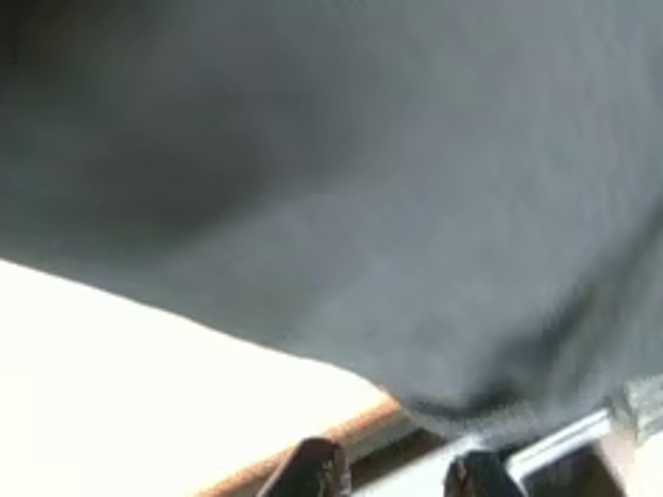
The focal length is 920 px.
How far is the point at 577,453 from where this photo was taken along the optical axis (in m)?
0.247

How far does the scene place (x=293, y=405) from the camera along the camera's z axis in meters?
0.223

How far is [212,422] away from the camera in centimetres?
21.6

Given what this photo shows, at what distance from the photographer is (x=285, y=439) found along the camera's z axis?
23.2 cm

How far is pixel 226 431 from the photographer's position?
22.0cm

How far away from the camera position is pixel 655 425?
25.9 centimetres

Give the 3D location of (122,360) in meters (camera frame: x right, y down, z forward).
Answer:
(-0.041, 0.022, 0.189)

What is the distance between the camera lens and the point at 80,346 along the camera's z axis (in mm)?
182

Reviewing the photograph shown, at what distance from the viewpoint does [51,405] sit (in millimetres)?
191

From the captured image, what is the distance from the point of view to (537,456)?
9.53 inches
